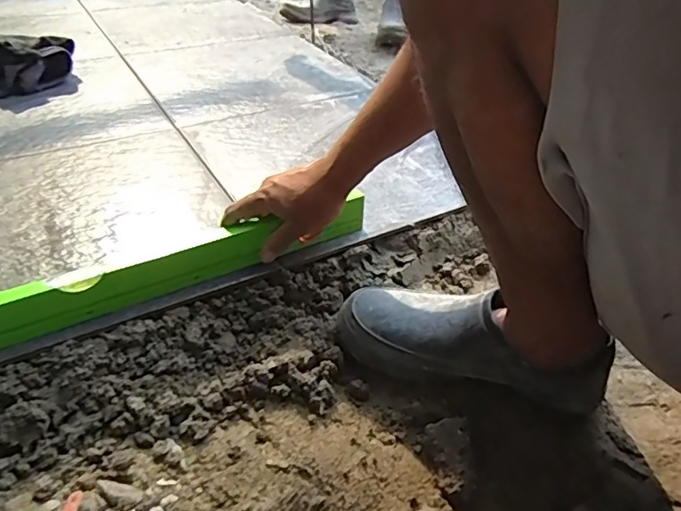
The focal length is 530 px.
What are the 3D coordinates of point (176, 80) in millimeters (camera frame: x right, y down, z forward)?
(-309, -334, 1025)

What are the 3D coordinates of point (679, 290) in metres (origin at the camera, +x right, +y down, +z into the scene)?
(0.195, 0.020, 0.293)

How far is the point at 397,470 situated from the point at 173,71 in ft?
2.960

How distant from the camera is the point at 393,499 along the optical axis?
1.473ft

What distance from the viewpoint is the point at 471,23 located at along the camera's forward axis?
0.791 ft

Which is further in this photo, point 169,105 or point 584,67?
point 169,105

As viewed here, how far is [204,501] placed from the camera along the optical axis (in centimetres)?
43.9

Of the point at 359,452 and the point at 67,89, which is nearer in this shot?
the point at 359,452

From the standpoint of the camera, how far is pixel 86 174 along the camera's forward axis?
739 millimetres

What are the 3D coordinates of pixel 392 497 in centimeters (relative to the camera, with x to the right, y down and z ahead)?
(4.5, 20.1, 44.9)

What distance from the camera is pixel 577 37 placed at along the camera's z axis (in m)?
0.212

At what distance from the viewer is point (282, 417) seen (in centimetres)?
49.0

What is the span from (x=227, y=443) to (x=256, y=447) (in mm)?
25

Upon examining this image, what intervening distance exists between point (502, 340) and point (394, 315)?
4.14 inches

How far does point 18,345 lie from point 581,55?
19.88 inches

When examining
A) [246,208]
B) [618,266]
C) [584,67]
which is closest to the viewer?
[584,67]

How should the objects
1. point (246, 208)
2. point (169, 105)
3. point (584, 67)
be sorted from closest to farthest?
point (584, 67) < point (246, 208) < point (169, 105)

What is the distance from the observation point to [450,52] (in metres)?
0.258

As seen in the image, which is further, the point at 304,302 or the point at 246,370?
the point at 304,302

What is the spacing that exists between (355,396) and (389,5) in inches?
45.23

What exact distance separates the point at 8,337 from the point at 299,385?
0.257m

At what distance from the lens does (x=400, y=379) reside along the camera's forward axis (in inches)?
20.39

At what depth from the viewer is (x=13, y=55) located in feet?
3.142
